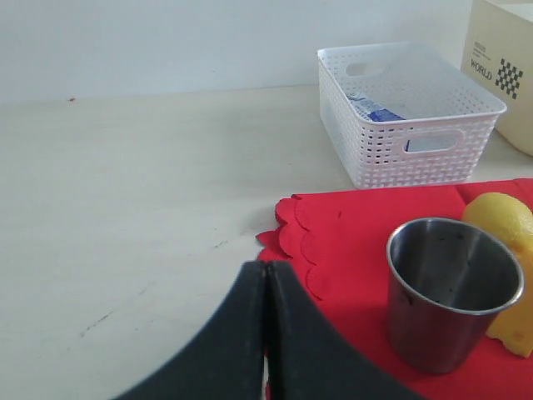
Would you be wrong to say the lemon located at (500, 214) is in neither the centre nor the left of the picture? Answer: No
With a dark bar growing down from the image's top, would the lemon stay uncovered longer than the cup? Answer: No
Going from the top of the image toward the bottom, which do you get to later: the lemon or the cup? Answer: The cup
